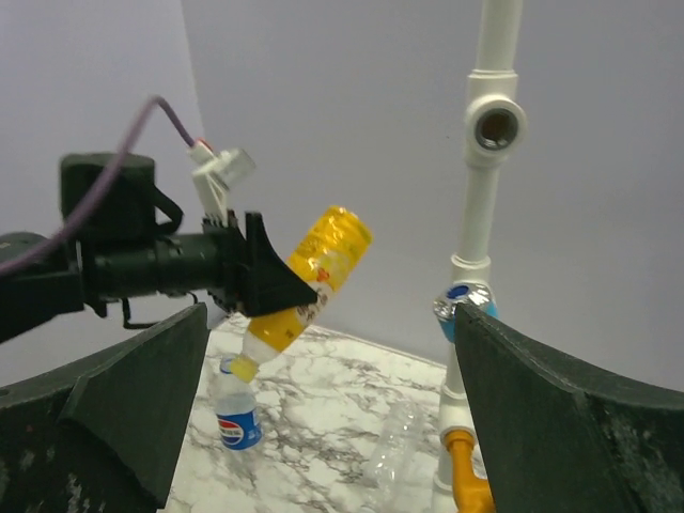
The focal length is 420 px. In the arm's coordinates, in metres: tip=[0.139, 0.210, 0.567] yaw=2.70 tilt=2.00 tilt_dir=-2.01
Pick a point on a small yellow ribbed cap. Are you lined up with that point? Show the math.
Small yellow ribbed cap: at (244, 369)
Where the gripper would land if lowered straight down: below the image
Offset right in the image ~ -0.105 m
Offset up in the image ~ 0.229 m
Image right, in the arm's axes = (cos(yaw), sin(yaw)) = (cos(2.70), sin(2.70)) = (-0.904, 0.427)
Image up, in the arm's axes = (-sin(yaw), cos(yaw)) = (-0.427, -0.904)
Move = offset right * image right + offset up * image up = -0.105 * (-0.904, 0.427) + 0.229 * (-0.427, -0.904) = (-0.003, -0.252) m
Target = tip + move = (0.139, 0.210) + (-0.003, -0.252) = (0.136, -0.042) m
Distance to move = sqrt((-0.003)**2 + (-0.252)**2) = 0.252 m
Lined up (within 0.02 m)? 0.252 >= 0.02, so no
